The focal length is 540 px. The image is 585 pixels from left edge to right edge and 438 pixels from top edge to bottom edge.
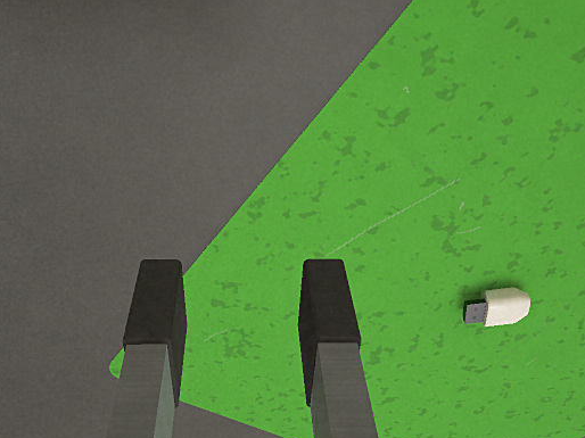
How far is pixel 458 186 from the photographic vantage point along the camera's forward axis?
0.228 metres

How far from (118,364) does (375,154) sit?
17.7 centimetres

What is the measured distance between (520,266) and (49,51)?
22.0 cm

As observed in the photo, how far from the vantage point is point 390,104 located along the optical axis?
0.662ft

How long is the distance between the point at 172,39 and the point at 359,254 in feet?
0.407

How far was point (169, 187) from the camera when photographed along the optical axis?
0.711 feet

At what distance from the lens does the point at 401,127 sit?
8.21 inches

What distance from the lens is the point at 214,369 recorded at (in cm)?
29.2

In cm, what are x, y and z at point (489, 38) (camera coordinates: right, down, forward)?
(6.7, -6.2, 19.0)

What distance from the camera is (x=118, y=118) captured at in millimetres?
196

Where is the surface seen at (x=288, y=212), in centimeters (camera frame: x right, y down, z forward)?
(-0.2, -0.3, 22.9)

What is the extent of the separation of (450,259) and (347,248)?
0.160 ft

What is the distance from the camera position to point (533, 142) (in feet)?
0.714

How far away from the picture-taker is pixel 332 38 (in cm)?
18.5
